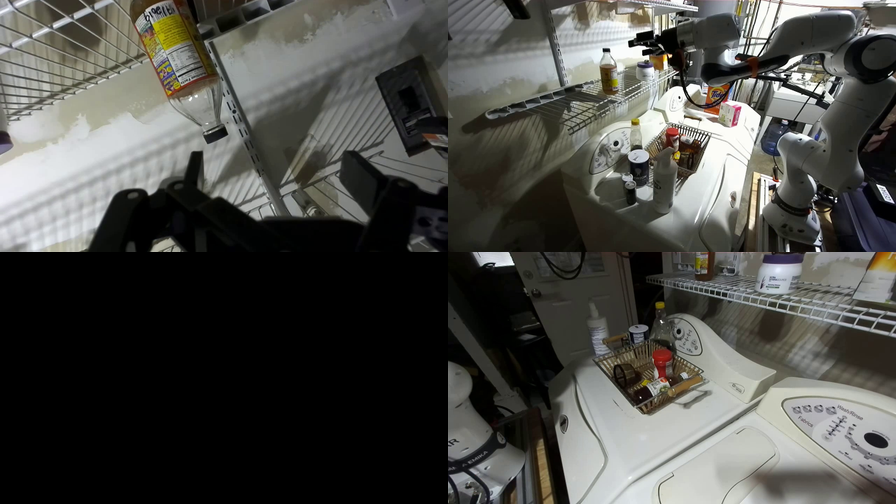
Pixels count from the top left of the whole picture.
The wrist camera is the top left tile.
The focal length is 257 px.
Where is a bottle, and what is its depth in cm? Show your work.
Position in the image: (178, 49)
Opposite edges: (158, 77), (208, 54)
Span in the image = √((208 − 158)² + (77 − 54)²) = 55 px
Actual span ≈ 6.3 cm
Distance from the camera = focal length × actual span / span in the image = 257 × 6.3 / 55 = 29.4 cm
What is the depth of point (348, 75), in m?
0.549
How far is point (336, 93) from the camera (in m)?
0.551
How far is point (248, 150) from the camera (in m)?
0.555
